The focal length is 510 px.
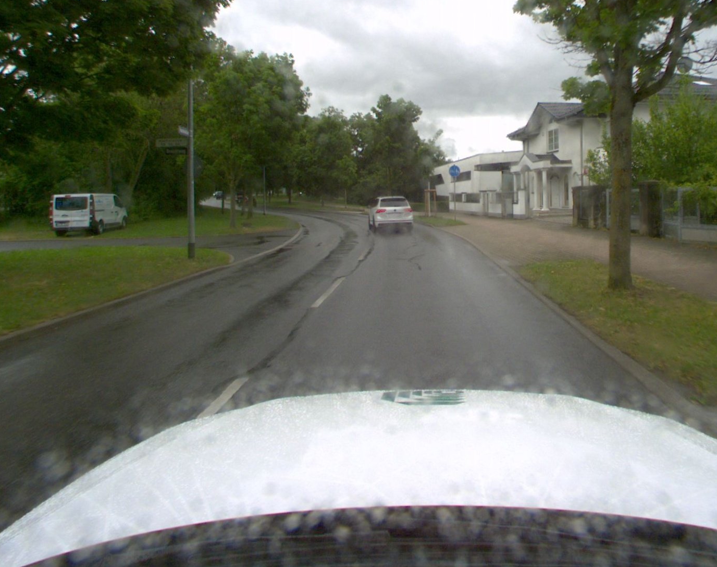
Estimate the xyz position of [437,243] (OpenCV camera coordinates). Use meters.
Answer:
(2.67, -1.30, 16.41)

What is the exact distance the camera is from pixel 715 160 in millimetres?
15167

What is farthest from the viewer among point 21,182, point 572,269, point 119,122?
point 21,182

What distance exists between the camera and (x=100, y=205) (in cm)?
2557

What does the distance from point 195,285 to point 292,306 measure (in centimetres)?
340

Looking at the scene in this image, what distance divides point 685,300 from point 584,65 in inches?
164

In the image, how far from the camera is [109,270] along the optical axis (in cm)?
1131

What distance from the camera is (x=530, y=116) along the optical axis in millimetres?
34374

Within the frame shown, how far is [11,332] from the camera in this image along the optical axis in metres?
6.58

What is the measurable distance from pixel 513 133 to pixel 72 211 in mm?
29755

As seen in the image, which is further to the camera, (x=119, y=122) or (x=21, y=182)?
(x=21, y=182)

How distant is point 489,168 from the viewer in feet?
177

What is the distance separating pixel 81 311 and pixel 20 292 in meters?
1.56

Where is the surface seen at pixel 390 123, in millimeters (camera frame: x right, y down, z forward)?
(2545, -12396, 38254)

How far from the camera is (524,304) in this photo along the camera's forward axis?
279 inches

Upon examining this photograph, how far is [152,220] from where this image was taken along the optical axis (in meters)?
31.6

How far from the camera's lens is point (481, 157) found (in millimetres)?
53350

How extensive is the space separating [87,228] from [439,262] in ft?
65.6

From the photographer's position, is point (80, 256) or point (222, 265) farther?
point (80, 256)

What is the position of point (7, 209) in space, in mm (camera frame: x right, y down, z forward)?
(-20323, -4554, 31917)

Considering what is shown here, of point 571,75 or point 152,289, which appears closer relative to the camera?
point 571,75

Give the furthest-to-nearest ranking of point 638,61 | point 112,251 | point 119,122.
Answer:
point 112,251 → point 119,122 → point 638,61

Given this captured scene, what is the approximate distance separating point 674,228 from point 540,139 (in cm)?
2442
